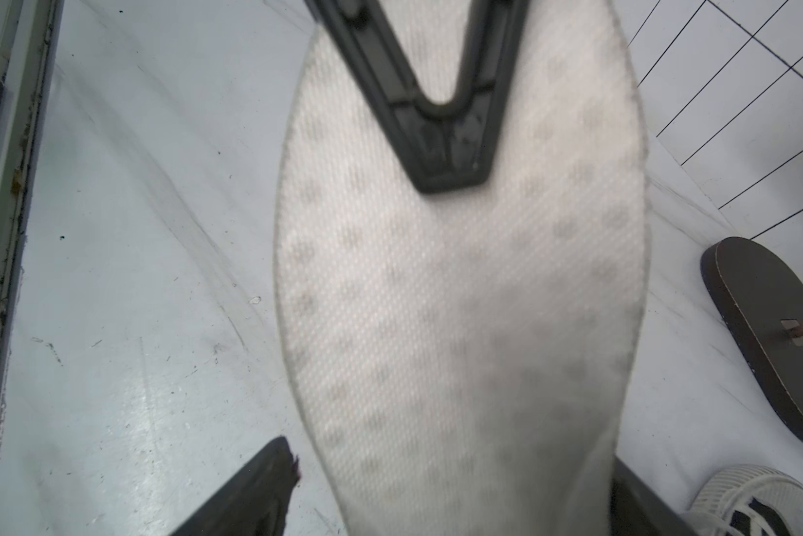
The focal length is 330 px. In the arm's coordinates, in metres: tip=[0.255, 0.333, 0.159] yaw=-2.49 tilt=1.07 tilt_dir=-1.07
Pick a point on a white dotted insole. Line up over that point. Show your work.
White dotted insole: pixel (457, 305)
Going straight down, the gripper lands at: (373, 480)
Gap right in the image ≈ -0.007 m, after correcting for the viewing angle (in raw pixels, the point is right of the landing spot)
Gap up in the image ≈ 0.022 m
Image right, in the arm's axes = (cos(yaw), sin(yaw)) = (cos(-2.49), sin(-2.49)) = (-0.795, -0.606)
Image up, in the arm's axes = (-sin(yaw), cos(yaw)) = (0.606, -0.795)
Move = gap right × image right + gap up × image up = -0.007 × (-0.795, -0.606) + 0.022 × (0.606, -0.795) = (0.019, -0.013) m
Goal = tip + move = (0.255, 0.333) + (0.019, -0.013) = (0.274, 0.320) m
Length of the move = √(0.019² + (-0.013)²) = 0.023 m
Lined up already (within 0.02 m)? 0.023 ≥ 0.02, so no
